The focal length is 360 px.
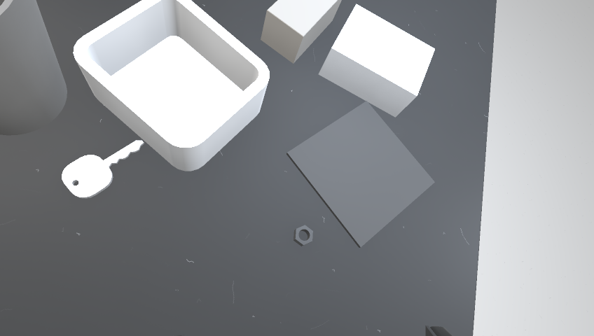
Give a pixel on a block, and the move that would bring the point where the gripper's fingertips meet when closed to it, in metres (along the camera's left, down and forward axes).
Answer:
(378, 61), offset (-0.063, -0.152, 0.158)

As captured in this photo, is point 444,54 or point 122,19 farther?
point 444,54

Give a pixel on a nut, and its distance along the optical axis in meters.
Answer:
[308,233], 0.264 meters

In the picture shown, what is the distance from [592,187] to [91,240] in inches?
75.86

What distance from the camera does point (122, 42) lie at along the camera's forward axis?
0.837 ft

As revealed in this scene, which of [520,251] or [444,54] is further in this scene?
[520,251]

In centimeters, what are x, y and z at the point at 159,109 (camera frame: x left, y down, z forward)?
(10.5, -4.4, 27.1)

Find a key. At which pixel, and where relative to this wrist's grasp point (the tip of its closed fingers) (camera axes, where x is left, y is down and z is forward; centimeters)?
(95, 172), offset (14.2, -6.2, 10.8)

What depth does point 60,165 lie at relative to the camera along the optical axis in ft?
0.800

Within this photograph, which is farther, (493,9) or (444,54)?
(493,9)

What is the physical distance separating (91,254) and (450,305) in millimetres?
260

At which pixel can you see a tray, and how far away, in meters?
(174, 78), 0.283 meters

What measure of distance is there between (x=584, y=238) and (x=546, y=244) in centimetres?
19.5

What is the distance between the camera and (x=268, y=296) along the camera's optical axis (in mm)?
246

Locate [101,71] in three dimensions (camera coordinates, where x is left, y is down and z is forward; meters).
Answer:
(0.125, -0.062, 0.228)

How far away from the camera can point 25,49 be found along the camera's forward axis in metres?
0.188

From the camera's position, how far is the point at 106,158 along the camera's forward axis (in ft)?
0.829

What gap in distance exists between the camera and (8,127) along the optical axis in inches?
9.08

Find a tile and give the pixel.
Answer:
[361,172]

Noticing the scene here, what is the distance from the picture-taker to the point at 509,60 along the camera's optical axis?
1.697m

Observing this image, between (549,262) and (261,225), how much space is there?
150.4 centimetres

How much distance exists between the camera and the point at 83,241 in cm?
23.1
